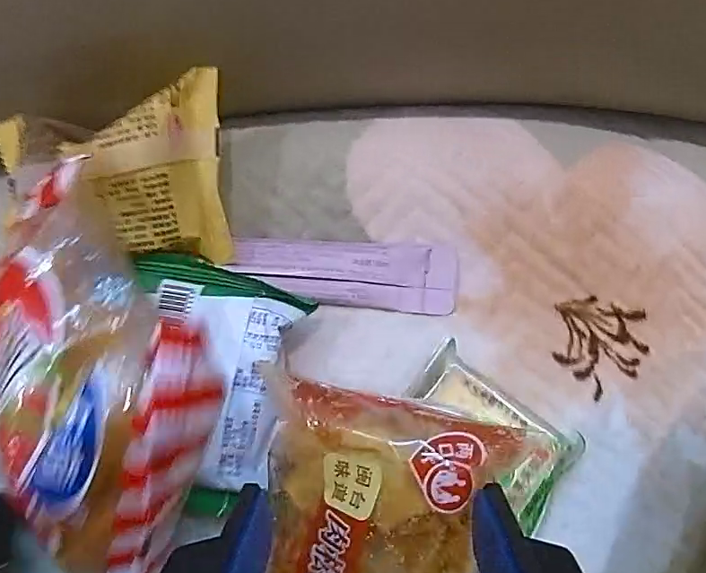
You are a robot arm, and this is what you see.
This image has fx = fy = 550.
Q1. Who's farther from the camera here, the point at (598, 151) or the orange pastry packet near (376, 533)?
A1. The point at (598, 151)

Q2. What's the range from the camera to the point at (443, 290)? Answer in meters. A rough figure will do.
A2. Approximately 0.19 meters

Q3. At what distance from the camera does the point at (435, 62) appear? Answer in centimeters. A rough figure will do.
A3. Approximately 19 centimeters

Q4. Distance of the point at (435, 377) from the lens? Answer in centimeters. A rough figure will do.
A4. Approximately 16 centimeters

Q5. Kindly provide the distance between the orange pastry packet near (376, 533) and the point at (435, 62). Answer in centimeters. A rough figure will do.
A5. Approximately 15 centimeters

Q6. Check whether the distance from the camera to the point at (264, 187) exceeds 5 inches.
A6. Yes

